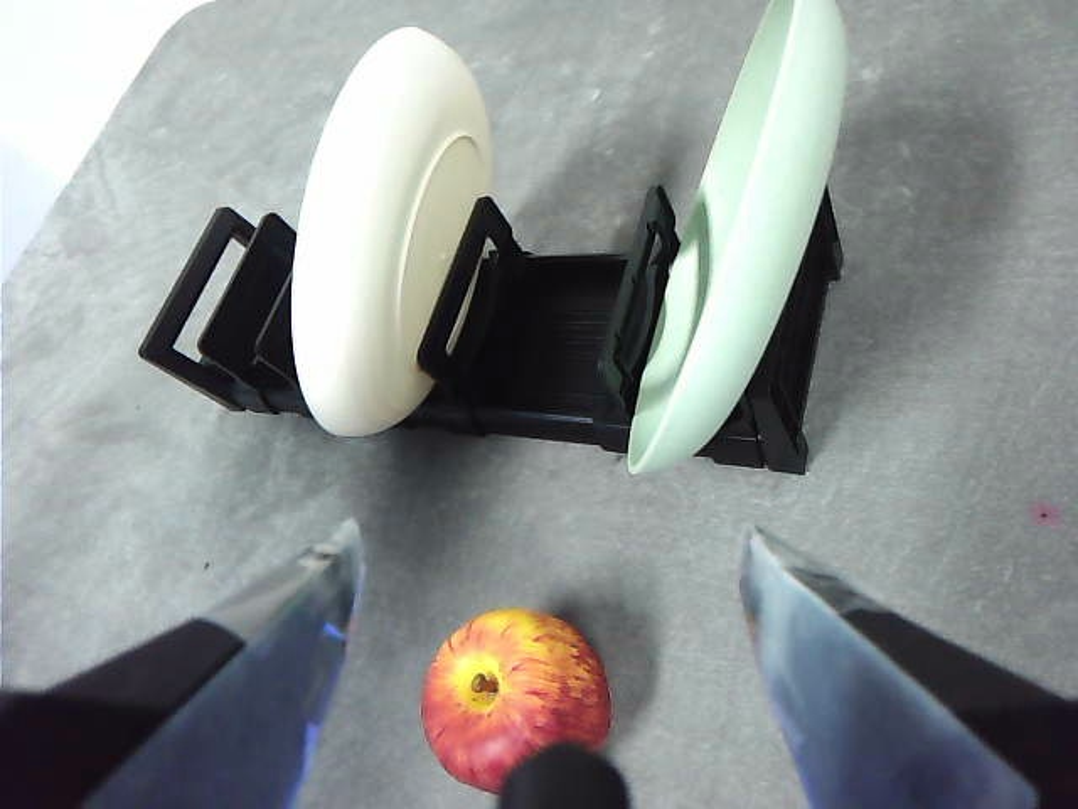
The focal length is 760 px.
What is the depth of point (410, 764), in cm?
36.2
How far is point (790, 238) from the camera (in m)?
0.225
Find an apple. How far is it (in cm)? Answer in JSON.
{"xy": [512, 693], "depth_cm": 28.6}
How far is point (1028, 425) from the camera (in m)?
0.314
